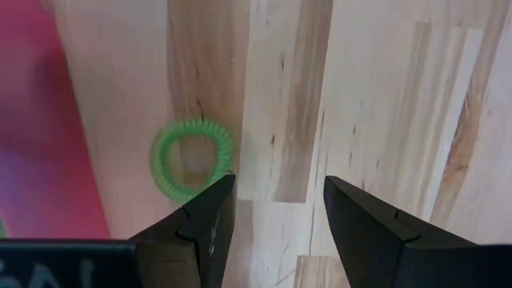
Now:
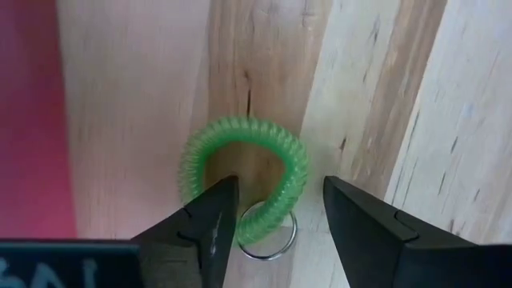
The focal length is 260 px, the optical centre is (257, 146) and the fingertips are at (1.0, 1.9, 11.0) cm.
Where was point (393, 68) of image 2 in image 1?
[299, 85]
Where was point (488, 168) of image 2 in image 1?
[381, 145]
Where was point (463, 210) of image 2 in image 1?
[370, 175]
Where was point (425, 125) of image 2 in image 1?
[330, 120]
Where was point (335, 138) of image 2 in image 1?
[266, 137]
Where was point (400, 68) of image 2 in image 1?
[304, 84]
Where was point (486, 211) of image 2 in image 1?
[387, 173]
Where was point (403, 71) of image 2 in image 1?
[306, 86]
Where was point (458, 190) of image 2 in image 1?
[363, 162]
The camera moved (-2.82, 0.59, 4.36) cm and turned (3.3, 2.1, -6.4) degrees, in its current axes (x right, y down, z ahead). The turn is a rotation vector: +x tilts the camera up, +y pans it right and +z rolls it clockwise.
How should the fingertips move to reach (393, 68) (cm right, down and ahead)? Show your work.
Match in image 1: (299, 85)
Lens distortion: small
Corrected for the turn = (299, 85) rotated by (-3.3, -2.1, 6.4) degrees = (294, 105)
Shift in x = 294 - 393 = -99 px
Pixels from centre = 294 - 257 = 37 px
Depth = (focal length * move right - pixels from centre * move ahead) / shift = (260 * (-2.82) - 37 * 4.36) / (-99) = (-733.2 - 161.32) / (-99) = -894.52 / (-99) = 9.0 cm
Right of the camera = (x - centre x) * depth / focal length = (393 - 257) * 9.0 / 260 = 4.7 cm
Down from the camera = (y - centre y) * depth / focal length = (68 - 146) * 9.0 / 260 = -2.7 cm
From the fingertips = (right, down, depth) - fingertips = (4.7, -2.7, 9.0) - (1.0, 1.9, 11.0) = (3.7, -4.6, -2.0) cm
Between the fingers? no
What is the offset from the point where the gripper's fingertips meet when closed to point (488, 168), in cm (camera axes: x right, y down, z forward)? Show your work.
Match in image 1: (381, 145)
Lens distortion: small
Corrected for the turn = (381, 145) rotated by (-3.3, -2.1, 6.4) degrees = (368, 173)
Shift in x = 368 - 488 = -120 px
Pixels from centre = 368 - 257 = 111 px
Depth = (focal length * move right - pixels from centre * move ahead) / shift = (260 * (-2.82) - 111 * 4.36) / (-120) = (-733.2 - 483.96) / (-120) = -1217.16 / (-120) = 10.1 cm
Right of the camera = (x - centre x) * depth / focal length = (488 - 257) * 10.1 / 260 = 9.0 cm
Down from the camera = (y - centre y) * depth / focal length = (168 - 146) * 10.1 / 260 = 0.9 cm
From the fingertips = (right, down, depth) - fingertips = (9.0, 0.9, 10.1) - (1.0, 1.9, 11.0) = (8.0, -1.0, -0.9) cm
Between the fingers? no
